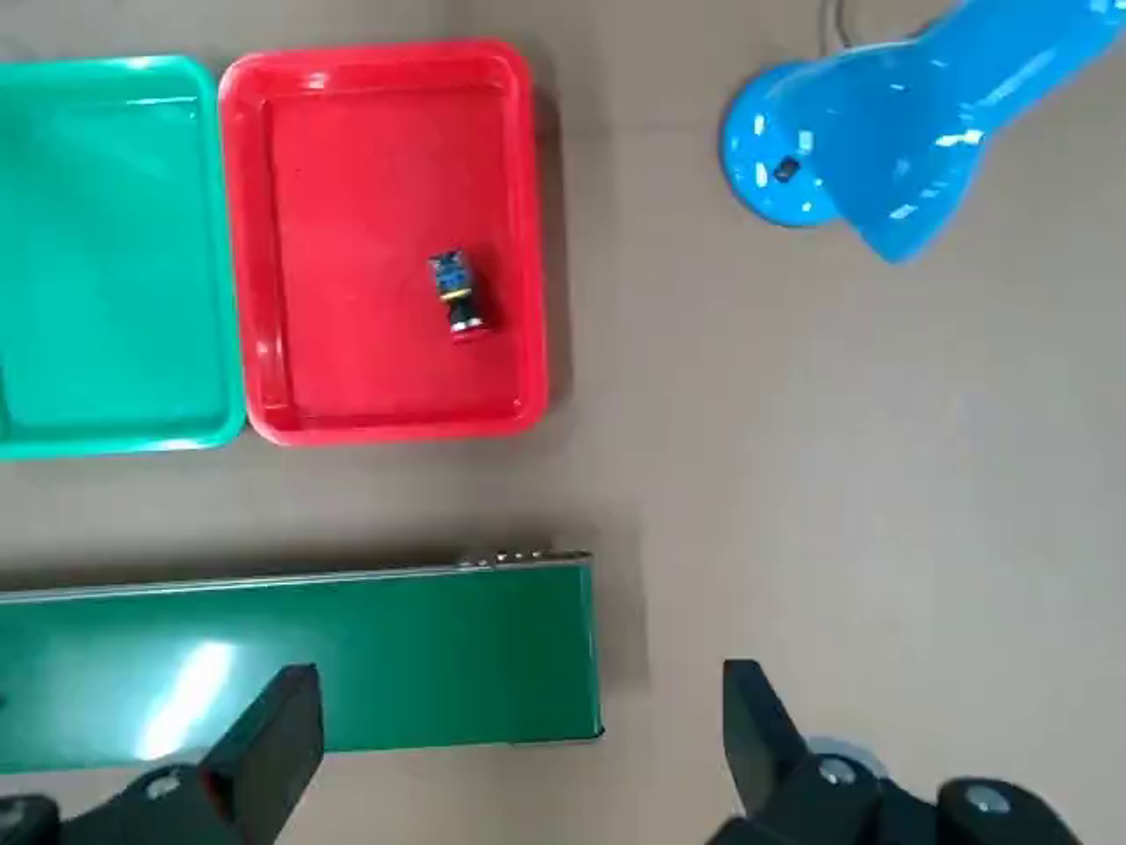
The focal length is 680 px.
For a grab at the centre of this view, which way should the robot correct to get the green tray @ (118,338), left or right?
A) left B) right
Answer:
A
If the robot was trying to centre the red tray @ (377,159), did its aim overshoot to the left?
A) yes B) no
Answer:
B
